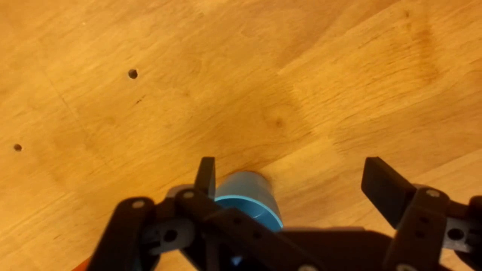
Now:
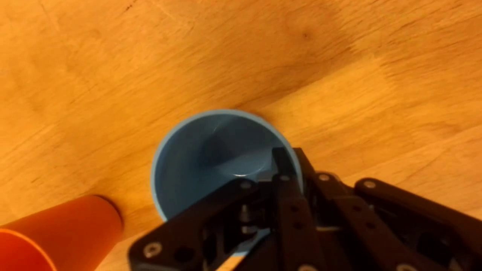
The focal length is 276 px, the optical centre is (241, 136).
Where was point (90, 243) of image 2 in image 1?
out of view
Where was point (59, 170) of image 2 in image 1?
[79, 228]
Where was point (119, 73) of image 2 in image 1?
[132, 150]
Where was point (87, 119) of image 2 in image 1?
[104, 186]
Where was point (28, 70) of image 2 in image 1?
[50, 148]
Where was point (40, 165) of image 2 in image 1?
[61, 224]
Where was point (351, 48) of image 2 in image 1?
[311, 132]
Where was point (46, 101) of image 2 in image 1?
[67, 173]
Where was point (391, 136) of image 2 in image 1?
[343, 192]
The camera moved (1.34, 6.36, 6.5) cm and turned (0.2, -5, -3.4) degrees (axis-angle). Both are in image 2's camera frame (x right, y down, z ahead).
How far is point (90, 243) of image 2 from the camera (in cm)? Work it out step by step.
In image 1: out of view, so can't triangulate
Estimated depth: about 22.3 cm
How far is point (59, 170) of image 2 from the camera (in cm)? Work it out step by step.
In image 1: (79, 228)
Lens distortion: small
Corrected for the turn = (79, 228) rotated by (-0.2, 5, 3.4) degrees = (105, 216)
Shift in x = 105 - 59 = 46 px
Pixels from centre = 105 - 241 = -136 px
Depth = (focal length * move right - pixels from centre * move ahead) / shift = (276 * 1.34 - (-136) * 6.5) / 46 = (369.84 - (-884)) / 46 = 1253.84 / 46 = 27.3 cm
